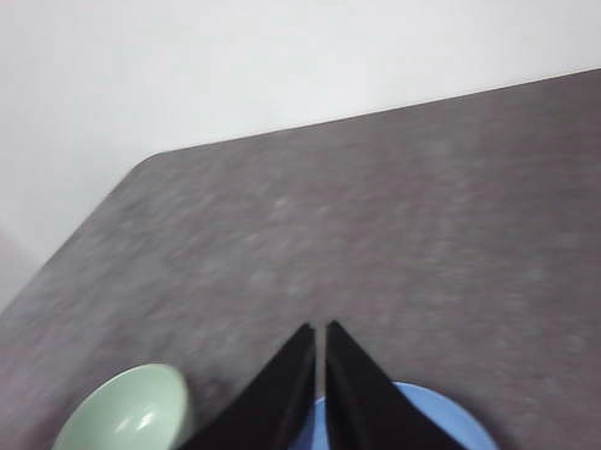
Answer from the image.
Depth-wise, how much farther is the green bowl at pixel <117, 429> than the blue plate at pixel <458, 423> (cm)?
16 cm
What's the as-the-crow-flies distance from the blue plate at pixel <458, 423> to point <596, 126> (cm)?
38 cm
If I'm looking through this camera, how far away is point <596, 126> (cm)?
59 cm
At what distance from the camera does point <120, 151> appear (cm)?
109 cm
Would you say point <233, 237> or point <483, 399> is farther from the camera?
point <233, 237>
From this vantage point, how far off is point <3, 214> (cm)?
123 cm
What's the depth to point <523, 266> (cm)?
49 cm
Check whether the distance from the camera to point <509, 393> exceeds 26 cm. Yes or no?
yes
